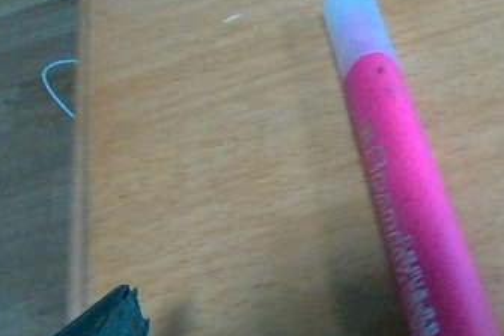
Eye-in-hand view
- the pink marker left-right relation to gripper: right
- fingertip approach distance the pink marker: 0.017 metres
